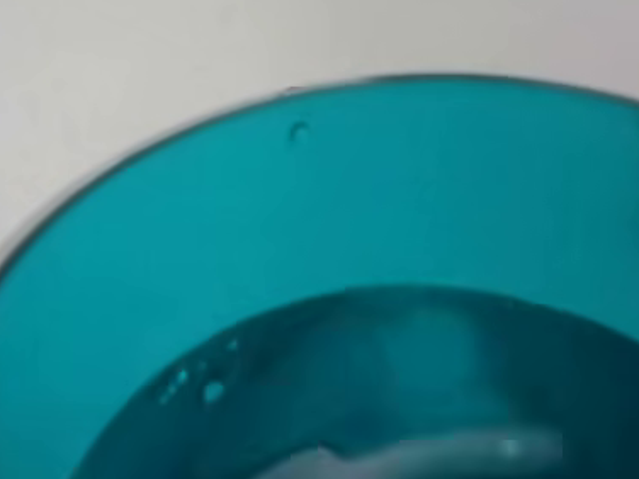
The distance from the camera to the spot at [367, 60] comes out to 26.6 centimeters.
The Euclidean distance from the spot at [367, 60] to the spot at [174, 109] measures 5.2 centimeters.
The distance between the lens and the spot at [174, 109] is 24.9 centimeters.
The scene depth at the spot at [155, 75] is 26.1 centimeters.
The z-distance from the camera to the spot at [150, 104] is 25.1 centimeters.
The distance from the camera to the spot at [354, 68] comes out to 26.3 centimeters.
